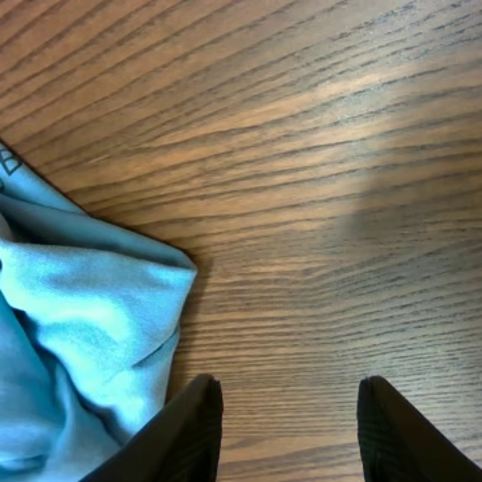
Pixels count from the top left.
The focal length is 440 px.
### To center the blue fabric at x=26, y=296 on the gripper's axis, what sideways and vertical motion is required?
left: 117 mm, down: 32 mm

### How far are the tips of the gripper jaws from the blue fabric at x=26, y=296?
152 mm

